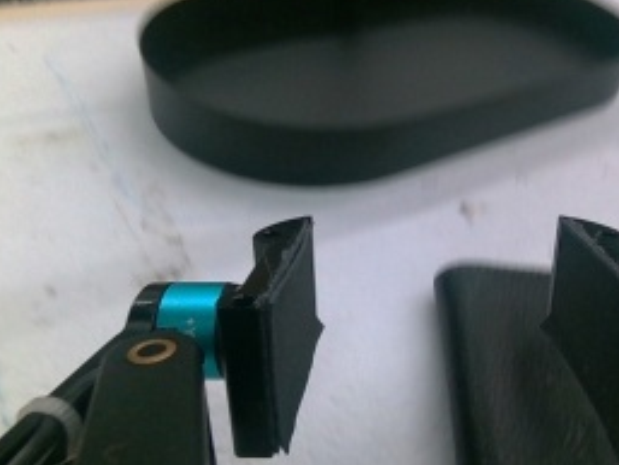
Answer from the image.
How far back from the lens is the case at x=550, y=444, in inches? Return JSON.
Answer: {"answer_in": 5.3}
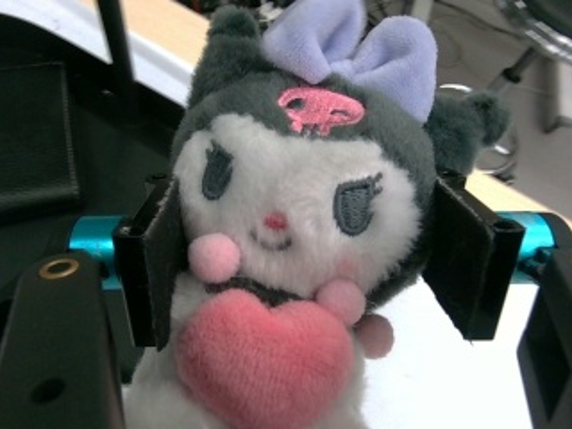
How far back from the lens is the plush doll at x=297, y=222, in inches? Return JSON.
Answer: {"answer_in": 3.4}
